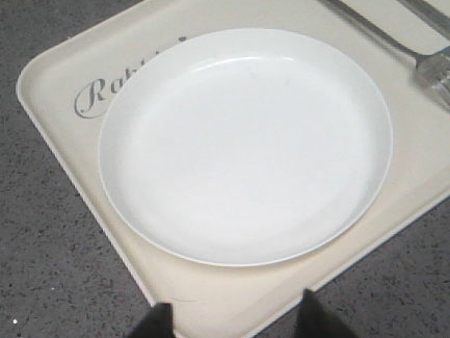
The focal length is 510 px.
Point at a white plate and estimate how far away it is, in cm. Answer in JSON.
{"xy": [244, 151], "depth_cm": 33.7}
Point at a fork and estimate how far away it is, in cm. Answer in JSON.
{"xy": [439, 73], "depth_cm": 33.8}
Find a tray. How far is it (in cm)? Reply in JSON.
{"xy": [223, 305], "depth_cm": 28.8}
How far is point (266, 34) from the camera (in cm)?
36.9
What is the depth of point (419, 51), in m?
0.368
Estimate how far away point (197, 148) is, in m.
0.341
